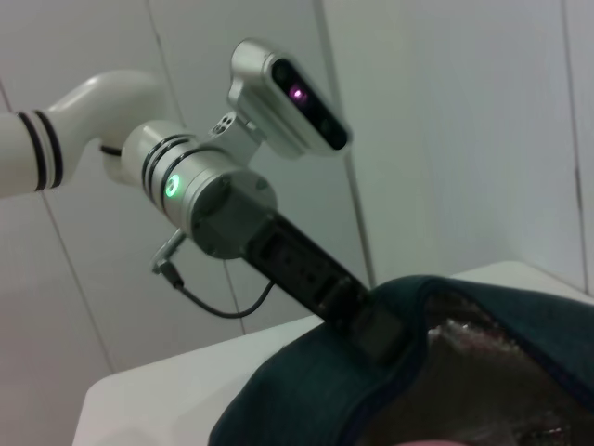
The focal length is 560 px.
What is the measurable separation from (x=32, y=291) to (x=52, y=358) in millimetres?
193

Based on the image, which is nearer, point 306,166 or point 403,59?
point 403,59

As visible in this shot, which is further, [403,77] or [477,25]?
[403,77]

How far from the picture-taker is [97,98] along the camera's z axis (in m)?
0.44

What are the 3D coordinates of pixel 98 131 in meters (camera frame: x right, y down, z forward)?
(-0.161, -0.074, 0.447)

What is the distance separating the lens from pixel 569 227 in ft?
1.98

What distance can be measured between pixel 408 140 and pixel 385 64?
0.13 meters

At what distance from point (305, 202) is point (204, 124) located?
11.91 inches

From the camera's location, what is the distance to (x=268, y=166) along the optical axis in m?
1.33

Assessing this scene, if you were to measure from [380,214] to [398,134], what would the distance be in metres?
0.27

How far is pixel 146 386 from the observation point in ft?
2.19

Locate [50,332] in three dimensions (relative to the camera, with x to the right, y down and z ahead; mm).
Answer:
(-640, 271, 1437)

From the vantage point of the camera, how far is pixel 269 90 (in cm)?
35.1

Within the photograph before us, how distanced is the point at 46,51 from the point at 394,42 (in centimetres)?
74.9

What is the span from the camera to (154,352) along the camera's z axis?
4.858ft

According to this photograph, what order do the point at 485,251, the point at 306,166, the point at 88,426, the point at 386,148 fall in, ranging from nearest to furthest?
the point at 88,426 → the point at 485,251 → the point at 386,148 → the point at 306,166

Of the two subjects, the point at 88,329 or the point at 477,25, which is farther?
the point at 88,329

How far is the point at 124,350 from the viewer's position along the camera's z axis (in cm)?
146.9

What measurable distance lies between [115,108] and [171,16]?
2.725ft

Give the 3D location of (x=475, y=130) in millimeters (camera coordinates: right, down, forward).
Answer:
(220, -121, 723)

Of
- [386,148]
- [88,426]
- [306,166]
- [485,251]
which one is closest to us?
[88,426]

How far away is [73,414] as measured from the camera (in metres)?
1.52

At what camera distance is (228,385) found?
64.1 centimetres
